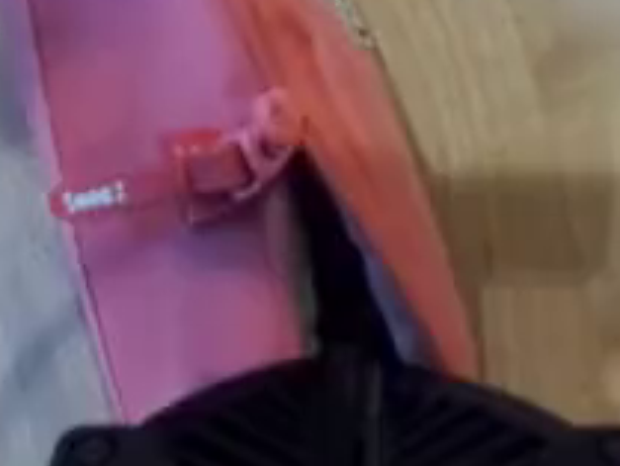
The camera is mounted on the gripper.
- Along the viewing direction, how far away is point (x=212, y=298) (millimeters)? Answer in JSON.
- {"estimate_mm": 220}
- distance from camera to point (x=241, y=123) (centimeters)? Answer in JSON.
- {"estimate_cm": 21}
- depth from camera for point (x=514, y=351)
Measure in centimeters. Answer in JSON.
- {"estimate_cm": 29}
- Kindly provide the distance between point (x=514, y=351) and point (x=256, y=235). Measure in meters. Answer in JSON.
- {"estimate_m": 0.11}
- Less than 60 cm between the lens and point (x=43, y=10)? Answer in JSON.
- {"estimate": true}
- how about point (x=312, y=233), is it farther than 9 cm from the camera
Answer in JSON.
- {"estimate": true}
